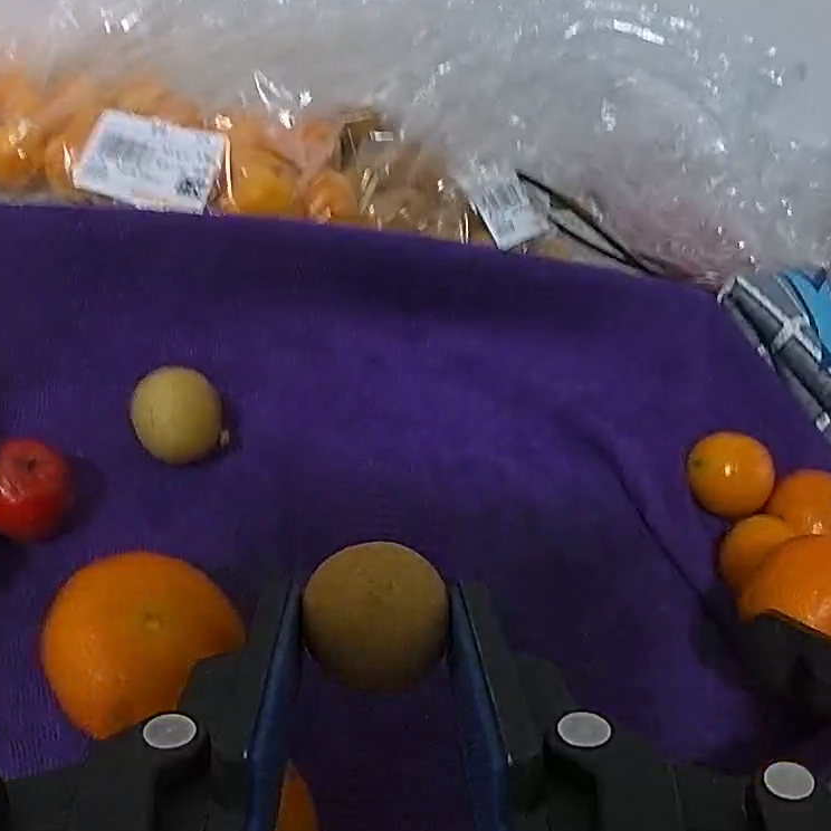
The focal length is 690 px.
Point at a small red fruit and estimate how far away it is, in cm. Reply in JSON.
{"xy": [27, 489], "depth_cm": 13.9}
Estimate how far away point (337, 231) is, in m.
0.228
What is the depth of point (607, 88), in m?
0.356
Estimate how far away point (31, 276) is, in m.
0.185
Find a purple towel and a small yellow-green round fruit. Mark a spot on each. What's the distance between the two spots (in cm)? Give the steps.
Purple towel: at (480, 409), depth ≈ 23.4 cm
Small yellow-green round fruit: at (374, 600), depth ≈ 10.8 cm
Offset across the image ≈ 5.0 cm
Depth offset = 23.4 - 10.8 = 12.6 cm
Total distance = √(offset across the image² + depth offset²) = √(5.0² + 12.6²) = 13.6 cm
